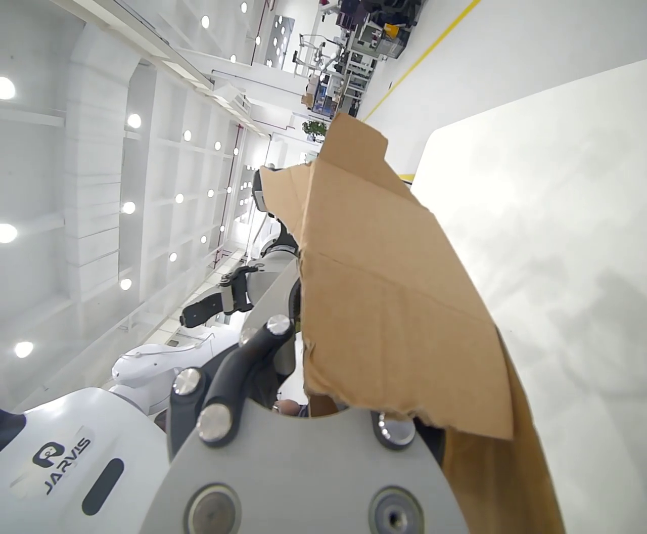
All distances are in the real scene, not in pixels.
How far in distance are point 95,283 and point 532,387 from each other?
5717 mm

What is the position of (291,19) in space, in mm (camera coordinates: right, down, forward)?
(-560, -6112, 5811)

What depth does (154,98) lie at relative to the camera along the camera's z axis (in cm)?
433.4

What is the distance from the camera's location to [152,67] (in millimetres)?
4112

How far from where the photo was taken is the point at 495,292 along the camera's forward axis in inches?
12.03

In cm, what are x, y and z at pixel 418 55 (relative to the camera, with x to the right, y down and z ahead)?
(124.5, -238.1, 267.1)

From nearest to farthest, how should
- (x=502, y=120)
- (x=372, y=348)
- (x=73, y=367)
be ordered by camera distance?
(x=372, y=348)
(x=502, y=120)
(x=73, y=367)

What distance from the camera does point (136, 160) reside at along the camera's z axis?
4418 millimetres

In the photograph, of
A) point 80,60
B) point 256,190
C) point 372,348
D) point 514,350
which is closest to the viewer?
point 372,348

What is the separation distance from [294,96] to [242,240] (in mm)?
4167

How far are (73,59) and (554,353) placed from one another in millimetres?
5230

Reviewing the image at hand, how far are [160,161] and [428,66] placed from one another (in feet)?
16.81

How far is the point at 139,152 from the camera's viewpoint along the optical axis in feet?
14.41

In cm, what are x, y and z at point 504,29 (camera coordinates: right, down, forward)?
(121.5, -143.8, 132.2)

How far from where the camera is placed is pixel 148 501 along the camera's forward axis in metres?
0.29

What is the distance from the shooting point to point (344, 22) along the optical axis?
3301mm

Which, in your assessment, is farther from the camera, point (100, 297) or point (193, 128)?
point (193, 128)

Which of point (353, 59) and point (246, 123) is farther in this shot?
point (246, 123)

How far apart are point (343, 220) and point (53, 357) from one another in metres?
5.64

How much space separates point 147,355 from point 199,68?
645.1 cm

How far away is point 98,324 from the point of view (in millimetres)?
4241

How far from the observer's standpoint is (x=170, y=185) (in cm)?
534.6

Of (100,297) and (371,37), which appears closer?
(371,37)
